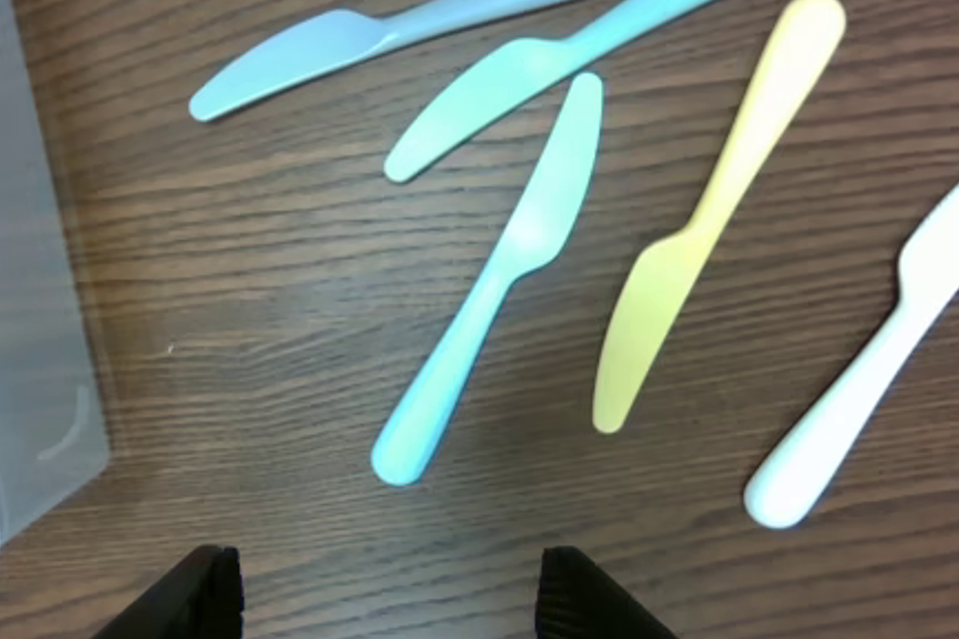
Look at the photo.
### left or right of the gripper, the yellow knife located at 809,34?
Right

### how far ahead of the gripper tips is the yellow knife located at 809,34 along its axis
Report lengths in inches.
8.0 inches

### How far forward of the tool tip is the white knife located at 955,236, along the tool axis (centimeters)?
17.3 centimeters

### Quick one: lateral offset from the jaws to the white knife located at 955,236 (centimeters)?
Right by 20.5 centimeters

